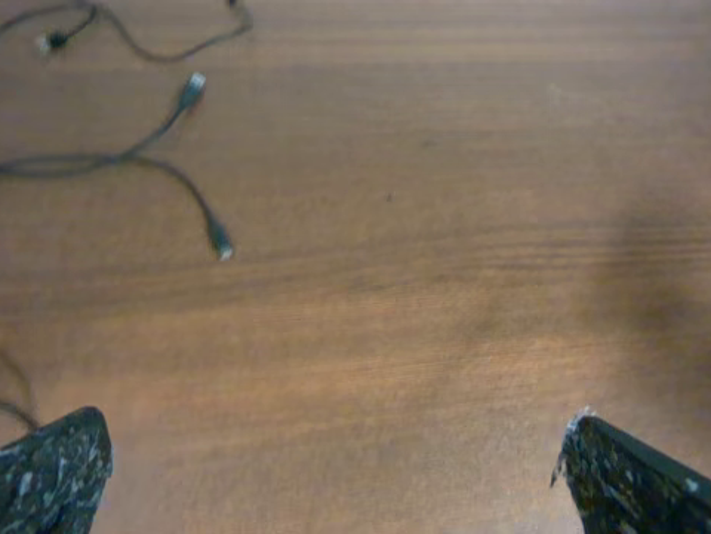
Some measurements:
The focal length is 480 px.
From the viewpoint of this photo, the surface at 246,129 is 0.45 metres away.
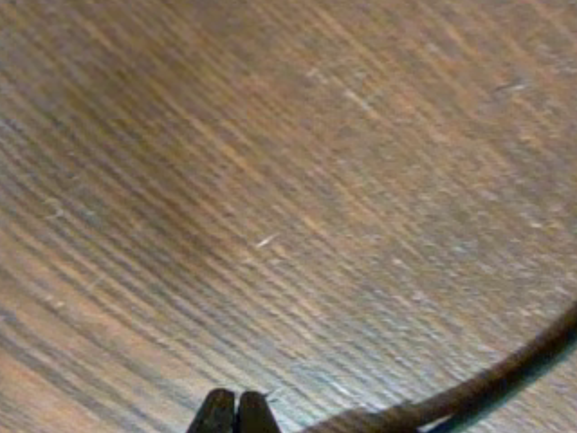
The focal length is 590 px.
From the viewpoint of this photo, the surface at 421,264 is 0.12 metres away.
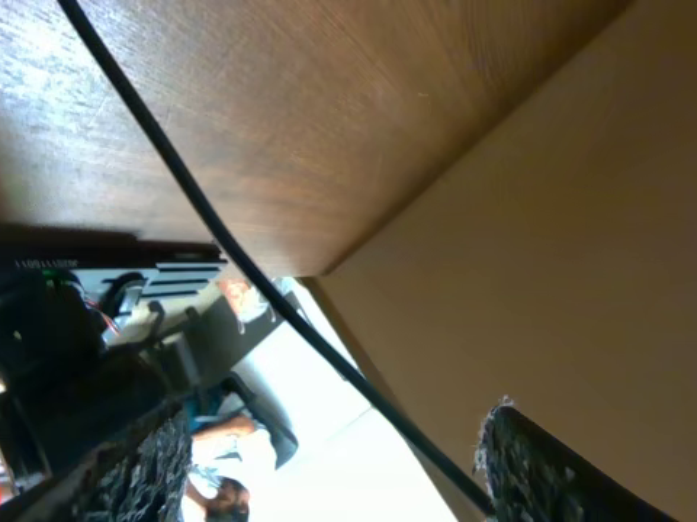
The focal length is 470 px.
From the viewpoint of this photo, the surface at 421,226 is 0.78 metres away.
